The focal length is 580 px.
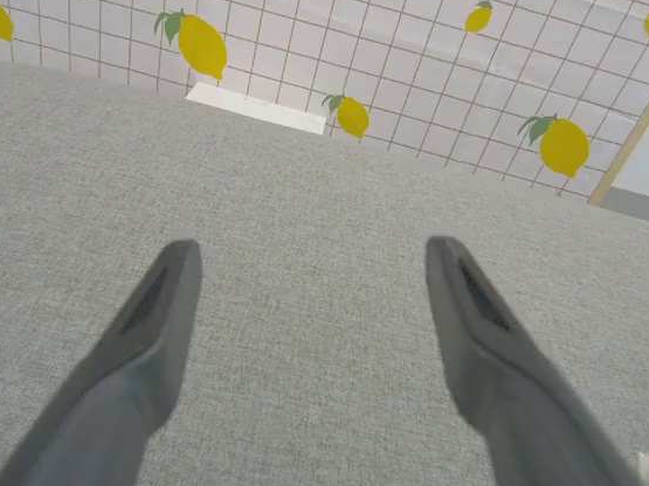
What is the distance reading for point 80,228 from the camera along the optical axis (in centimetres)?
26.2

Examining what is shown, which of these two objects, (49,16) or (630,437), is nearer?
(630,437)

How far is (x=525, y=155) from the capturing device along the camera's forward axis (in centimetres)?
93.9

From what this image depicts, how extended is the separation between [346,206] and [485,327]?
24.9cm

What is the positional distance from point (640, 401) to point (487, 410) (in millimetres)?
222

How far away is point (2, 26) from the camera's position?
2.899ft

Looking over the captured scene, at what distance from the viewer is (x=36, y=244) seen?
9.76 inches

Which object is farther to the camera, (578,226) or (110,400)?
(578,226)

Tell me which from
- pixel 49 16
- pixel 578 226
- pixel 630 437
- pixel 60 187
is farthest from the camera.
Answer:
pixel 49 16

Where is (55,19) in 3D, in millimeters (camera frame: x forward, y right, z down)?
(868, -431, -361)

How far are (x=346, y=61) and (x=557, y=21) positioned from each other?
0.994ft

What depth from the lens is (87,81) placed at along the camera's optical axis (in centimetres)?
40.5

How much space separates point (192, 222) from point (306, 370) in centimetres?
10.1

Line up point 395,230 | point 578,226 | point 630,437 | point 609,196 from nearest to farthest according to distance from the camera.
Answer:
point 630,437 → point 395,230 → point 578,226 → point 609,196

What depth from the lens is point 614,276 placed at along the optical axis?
346mm

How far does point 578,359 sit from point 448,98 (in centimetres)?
68.5

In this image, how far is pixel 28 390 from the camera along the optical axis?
0.634 ft

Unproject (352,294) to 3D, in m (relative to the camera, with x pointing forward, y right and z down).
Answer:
(0.269, 0.013, 0.024)

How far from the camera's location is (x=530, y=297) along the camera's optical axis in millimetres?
302

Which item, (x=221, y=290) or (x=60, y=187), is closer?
(x=221, y=290)

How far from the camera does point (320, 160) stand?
37.4 cm

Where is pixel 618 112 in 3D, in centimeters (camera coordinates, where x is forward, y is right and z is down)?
(88.2, 44.7, -20.1)

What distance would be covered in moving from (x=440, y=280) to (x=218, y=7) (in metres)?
0.841
